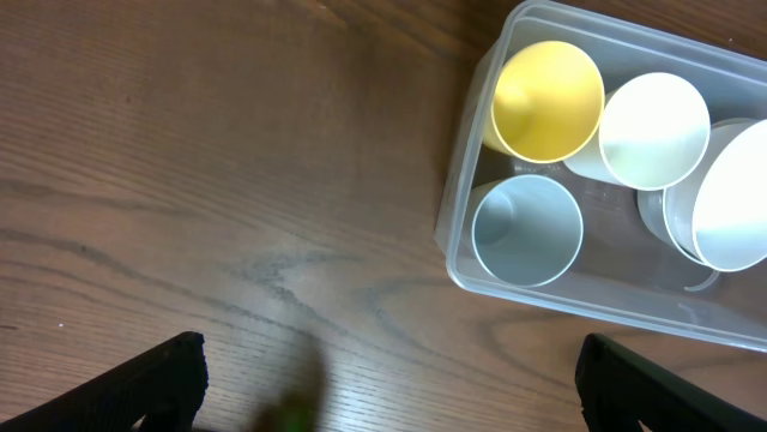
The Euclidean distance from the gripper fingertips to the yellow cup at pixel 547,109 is 10.6 inches.
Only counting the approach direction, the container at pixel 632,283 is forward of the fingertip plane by 9.0 inches.
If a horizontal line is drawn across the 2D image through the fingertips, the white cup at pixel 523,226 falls above it.
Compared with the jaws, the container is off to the right.
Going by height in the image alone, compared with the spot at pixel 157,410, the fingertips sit higher.
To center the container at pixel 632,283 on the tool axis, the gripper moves 9.1 inches to the right and 5.7 inches down.
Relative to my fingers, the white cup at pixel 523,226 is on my right.
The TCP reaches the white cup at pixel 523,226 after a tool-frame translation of 4.5 inches to the right, 3.1 inches down and 8.6 inches forward.
